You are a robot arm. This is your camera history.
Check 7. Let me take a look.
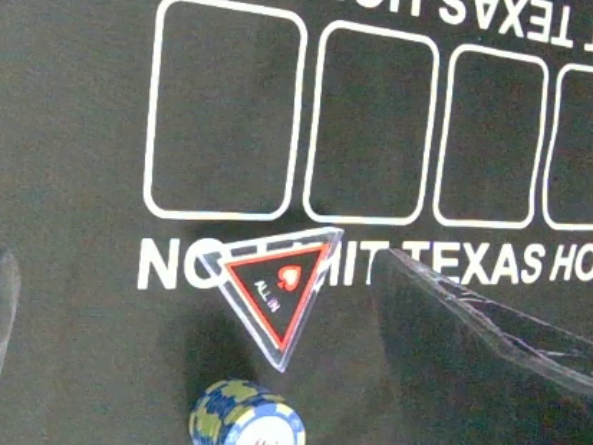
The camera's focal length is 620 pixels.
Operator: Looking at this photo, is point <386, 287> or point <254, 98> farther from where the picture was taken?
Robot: point <254, 98>
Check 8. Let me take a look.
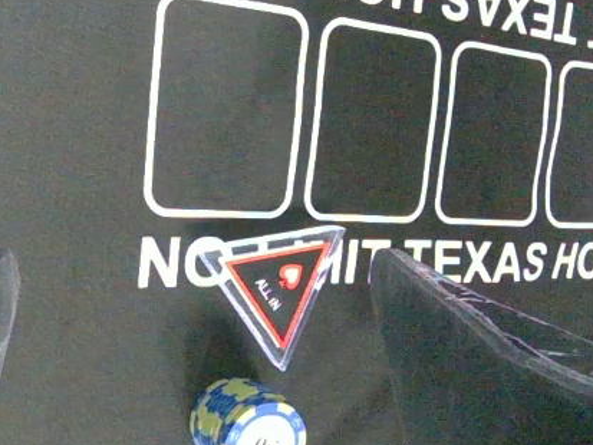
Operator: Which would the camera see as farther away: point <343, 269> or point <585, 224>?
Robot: point <585, 224>
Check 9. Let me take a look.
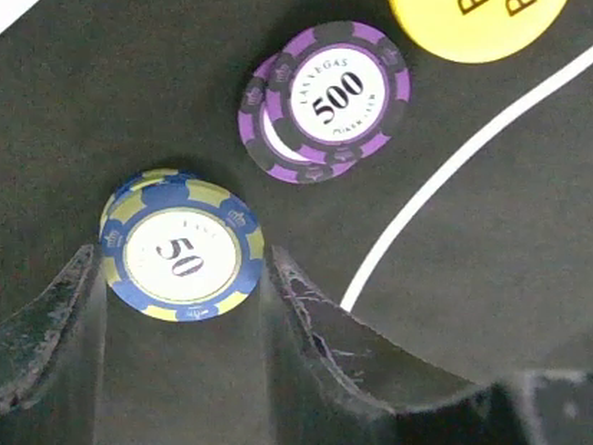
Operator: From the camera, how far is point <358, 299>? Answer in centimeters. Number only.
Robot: 21.0
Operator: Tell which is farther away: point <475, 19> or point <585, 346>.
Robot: point <585, 346>
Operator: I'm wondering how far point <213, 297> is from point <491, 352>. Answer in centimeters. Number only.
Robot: 12.0
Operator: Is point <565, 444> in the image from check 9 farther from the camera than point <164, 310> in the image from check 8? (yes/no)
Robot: No
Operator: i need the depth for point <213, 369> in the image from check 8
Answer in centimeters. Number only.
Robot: 28.1
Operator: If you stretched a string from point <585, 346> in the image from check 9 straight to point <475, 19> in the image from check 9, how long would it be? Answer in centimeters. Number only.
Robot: 12.3
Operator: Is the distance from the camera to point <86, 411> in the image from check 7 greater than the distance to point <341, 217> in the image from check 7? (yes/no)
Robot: No
